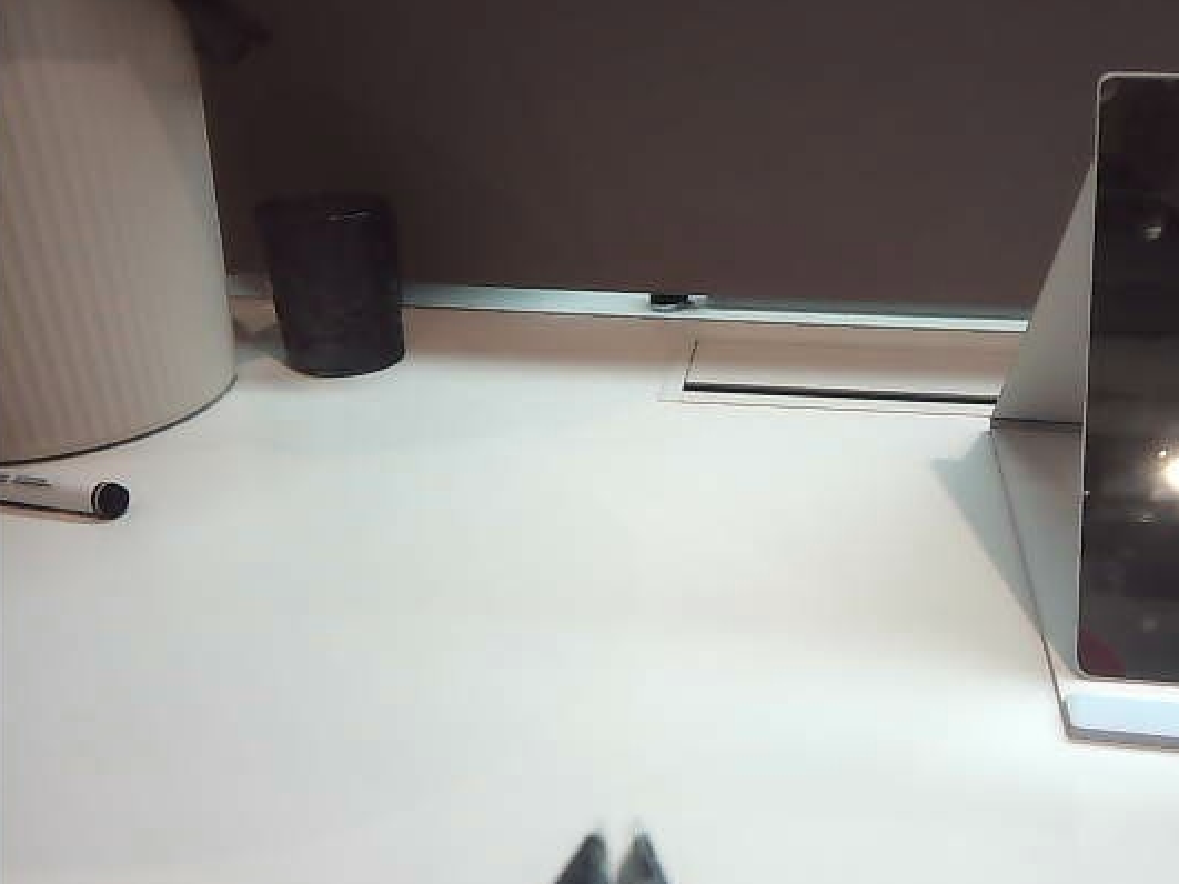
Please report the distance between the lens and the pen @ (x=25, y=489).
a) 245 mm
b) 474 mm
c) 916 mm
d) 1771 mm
b
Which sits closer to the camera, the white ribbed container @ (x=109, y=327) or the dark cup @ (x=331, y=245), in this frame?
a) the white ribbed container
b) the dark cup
a
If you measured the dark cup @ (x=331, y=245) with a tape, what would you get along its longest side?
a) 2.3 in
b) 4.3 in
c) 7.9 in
b
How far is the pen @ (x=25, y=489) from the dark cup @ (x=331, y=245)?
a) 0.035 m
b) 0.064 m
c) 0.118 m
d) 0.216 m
d
